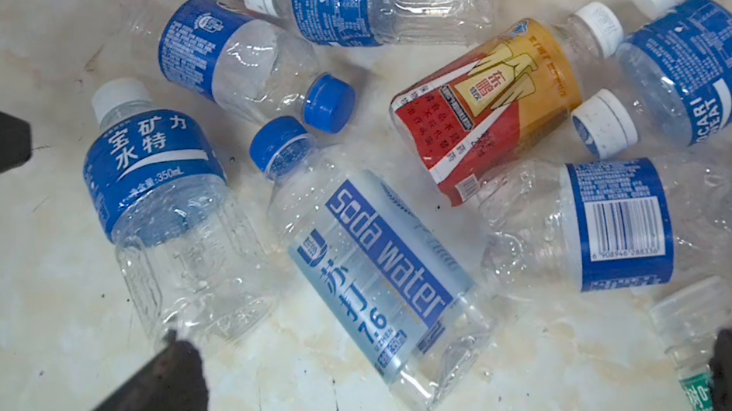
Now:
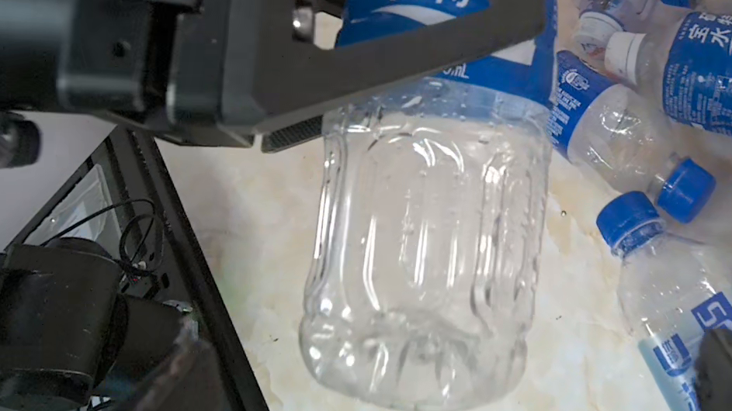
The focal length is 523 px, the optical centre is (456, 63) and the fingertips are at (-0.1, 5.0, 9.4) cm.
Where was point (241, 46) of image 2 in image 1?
out of view
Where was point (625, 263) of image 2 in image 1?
[277, 183]
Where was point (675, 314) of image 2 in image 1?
[312, 212]
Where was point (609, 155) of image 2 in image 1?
[252, 89]
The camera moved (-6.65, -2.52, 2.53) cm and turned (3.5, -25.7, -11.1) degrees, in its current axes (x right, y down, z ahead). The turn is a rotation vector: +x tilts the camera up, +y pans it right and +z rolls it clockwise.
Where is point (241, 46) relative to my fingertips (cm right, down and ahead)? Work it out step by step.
Match in image 1: out of view, so can't triangulate
Depth ≈ 10.6 cm
Right of the camera = (x - centre x) * depth / focal length = (241 - 456) * 10.6 / 523 = -4.4 cm
Down from the camera = (y - centre y) * depth / focal length = (46 - 63) * 10.6 / 523 = -0.3 cm
Offset = (right, down, depth) - fingertips = (-4.4, -0.3, 10.6) - (-0.1, 5.0, 9.4) = (-4.3, -5.3, 1.2) cm
Would the fingertips close on that exact spot? no
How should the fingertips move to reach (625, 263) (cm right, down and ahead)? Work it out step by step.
Match in image 1: (277, 183)
Lens distortion: small
With the camera's turn undone = (277, 183) rotated by (-3.5, 25.7, 11.1) degrees = (494, 197)
Disparity in x = 494 - 625 = -131 px
Pixels from centre = 494 - 456 = 38 px
Depth = (focal length * move right - pixels from centre * move ahead) / disparity = (523 * (-6.65) - 38 * 2.53) / (-131) = (-3477.95 - 96.14) / (-131) = -3574.09 / (-131) = 27.3 cm
Right of the camera ≈ 8.8 cm
Down from the camera ≈ 9.8 cm
Offset = (right, down, depth) - fingertips = (8.8, 9.8, 27.3) - (-0.1, 5.0, 9.4) = (8.9, 4.8, 17.9) cm
Would the fingertips close on that exact spot? no
